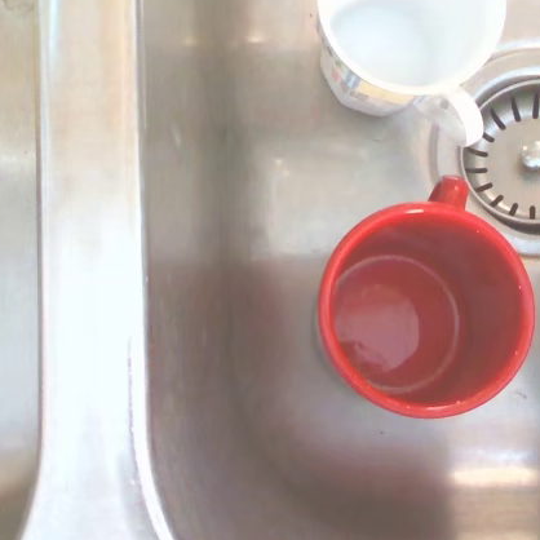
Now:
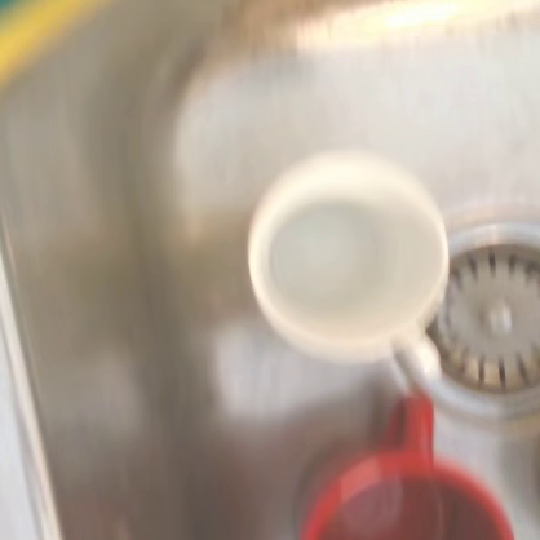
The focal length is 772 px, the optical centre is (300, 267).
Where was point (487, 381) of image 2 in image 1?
[517, 214]
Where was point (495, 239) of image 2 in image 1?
out of view
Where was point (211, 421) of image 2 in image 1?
[244, 212]
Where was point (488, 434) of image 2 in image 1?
hidden
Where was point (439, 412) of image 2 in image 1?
hidden
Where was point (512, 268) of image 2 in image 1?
out of view
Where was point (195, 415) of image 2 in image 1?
[230, 203]
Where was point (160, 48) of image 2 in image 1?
out of view
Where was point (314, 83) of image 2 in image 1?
out of view
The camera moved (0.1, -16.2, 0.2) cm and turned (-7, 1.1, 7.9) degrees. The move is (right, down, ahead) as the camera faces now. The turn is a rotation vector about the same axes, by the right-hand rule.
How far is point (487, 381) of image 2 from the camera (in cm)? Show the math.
In image 1: (517, 214)
Lens distortion: small
Without the rotation = (517, 214) rotated by (7, -1.1, -7.9) degrees = (489, 90)
Parallax in y = 90 - 381 = -291 px
Pixels from centre = 90 - 267 = -177 px
Depth = (focal length * move down - pixels from centre * move ahead) / parallax = (772 * (-16.2) - (-177) * 0.2) / (-291) = (-12506.4 - (-35.4)) / (-291) = -12471 / (-291) = 42.9 cm
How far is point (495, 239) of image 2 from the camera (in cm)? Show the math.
In image 1: out of view, so can't triangulate
Depth ~ 42.2 cm
